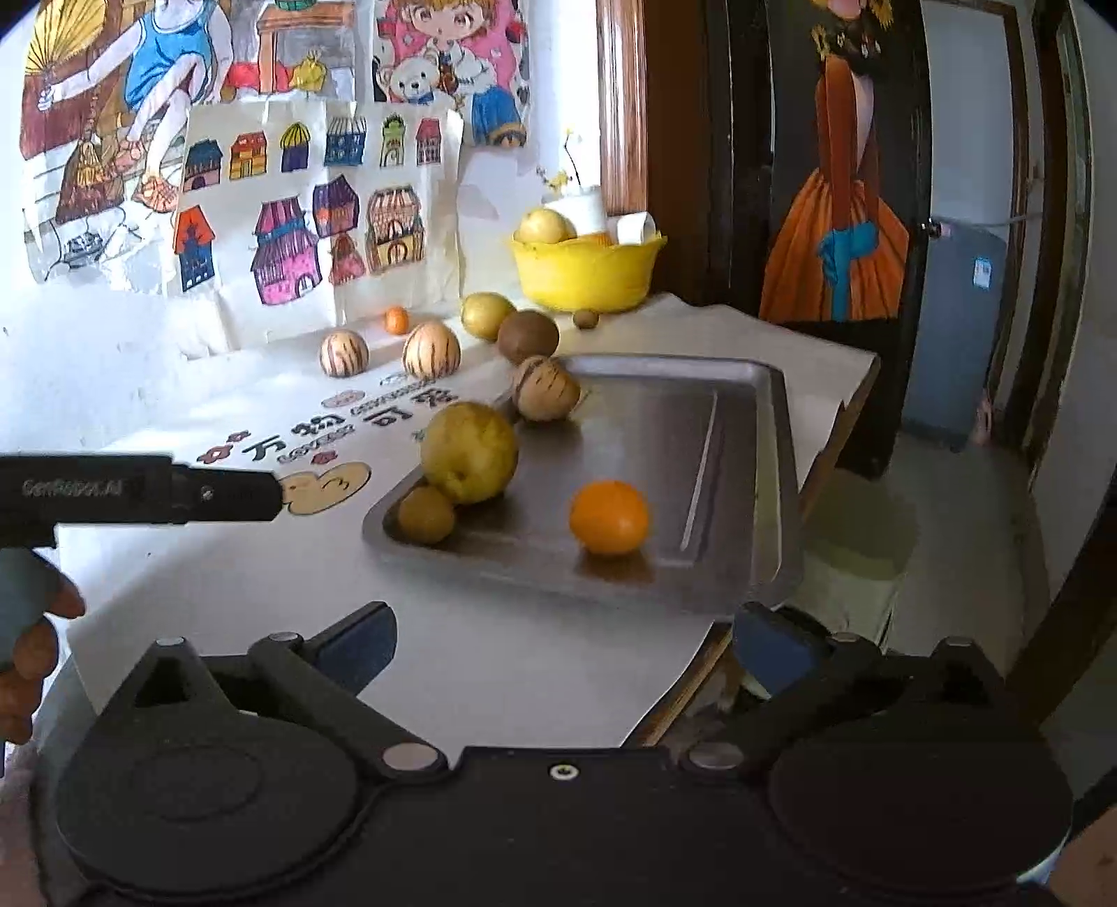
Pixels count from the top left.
Measured across, the orange comes to 3 centimetres.
Looking at the metal tray and the small brown kiwi, the camera sits closer to the metal tray.
From the viewpoint of this photo, the orange is 21 centimetres away.
By my estimate, the large yellow fruit is 25 centimetres from the camera.
In the comparison between the striped melon and the yellow bowl, the closer to the camera is the striped melon.
Measured in 3D, the distance from the striped melon at (546,388) to the orange at (608,517) is 15 centimetres.
